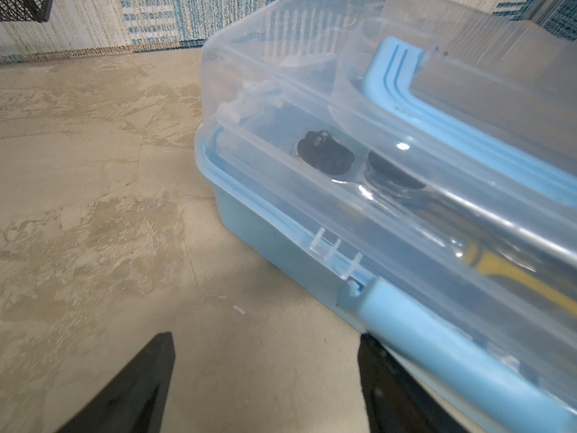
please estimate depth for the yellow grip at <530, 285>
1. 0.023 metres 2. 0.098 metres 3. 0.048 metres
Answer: 2
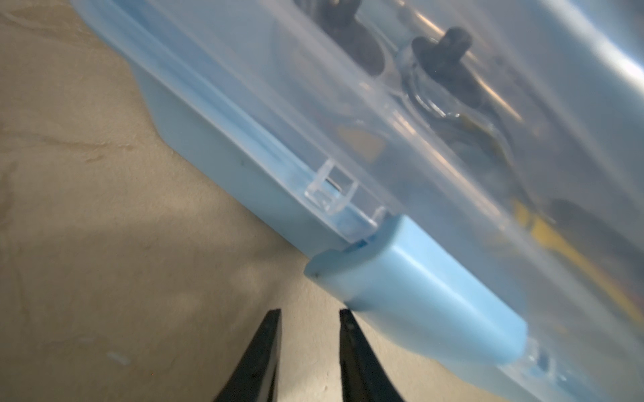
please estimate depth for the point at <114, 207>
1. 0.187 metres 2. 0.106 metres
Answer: 2
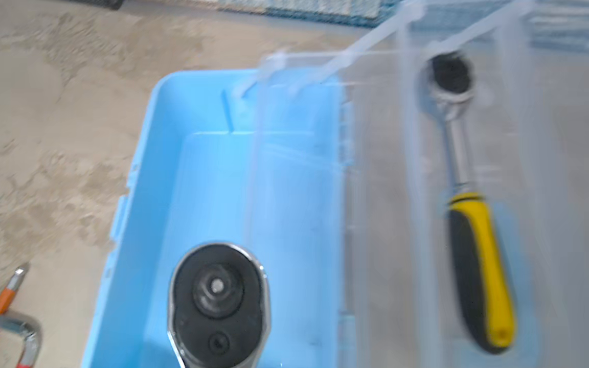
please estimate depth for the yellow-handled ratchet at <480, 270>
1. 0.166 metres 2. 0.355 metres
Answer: 1
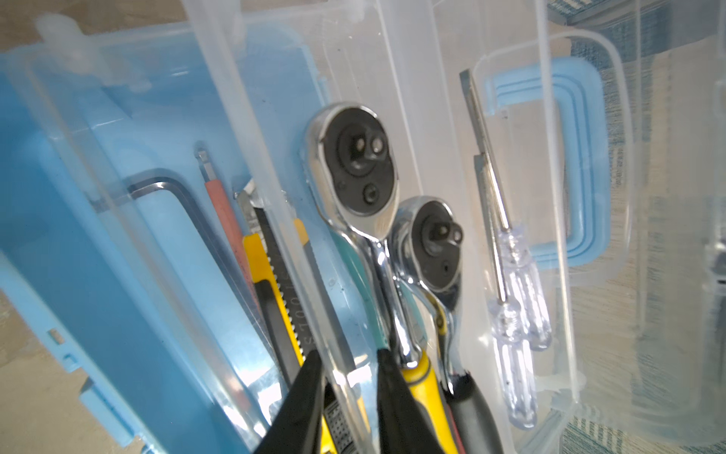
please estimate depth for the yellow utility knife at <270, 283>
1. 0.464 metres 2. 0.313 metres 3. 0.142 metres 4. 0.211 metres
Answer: 3
